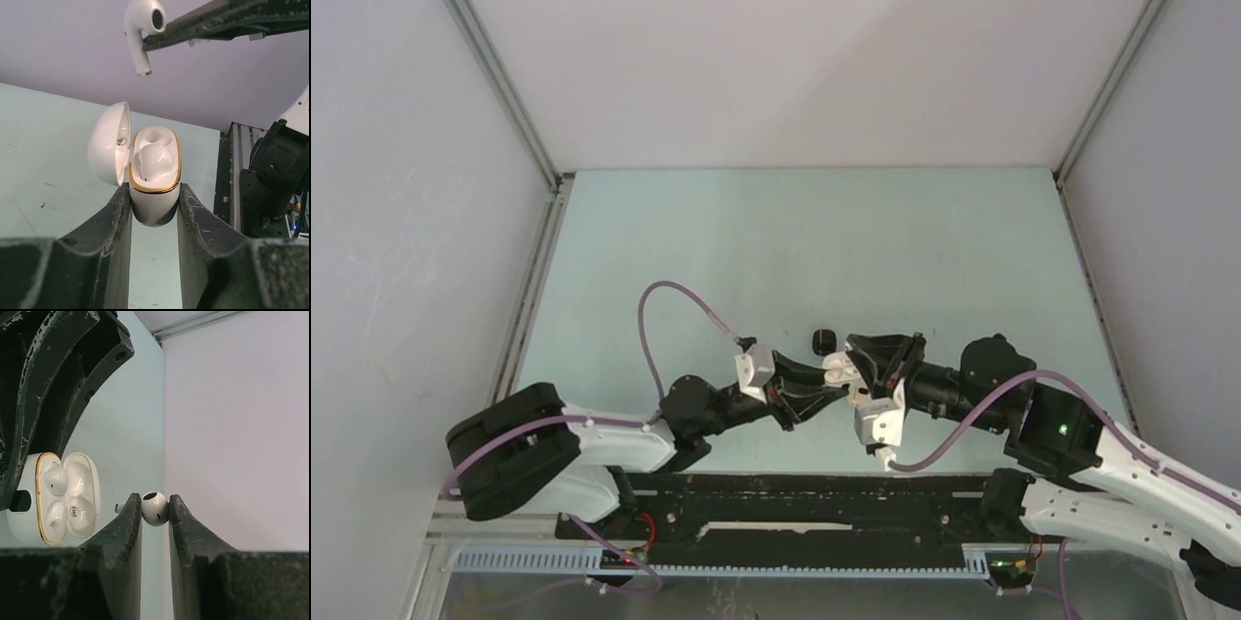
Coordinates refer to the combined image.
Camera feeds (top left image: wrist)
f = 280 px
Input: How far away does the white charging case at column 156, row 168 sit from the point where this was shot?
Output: 112 millimetres
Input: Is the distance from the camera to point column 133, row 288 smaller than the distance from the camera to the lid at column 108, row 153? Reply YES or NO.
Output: NO
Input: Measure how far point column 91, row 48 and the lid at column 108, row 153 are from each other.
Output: 658 millimetres
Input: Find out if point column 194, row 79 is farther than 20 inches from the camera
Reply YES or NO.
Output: YES
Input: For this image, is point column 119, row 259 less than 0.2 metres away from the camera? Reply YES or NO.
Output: YES
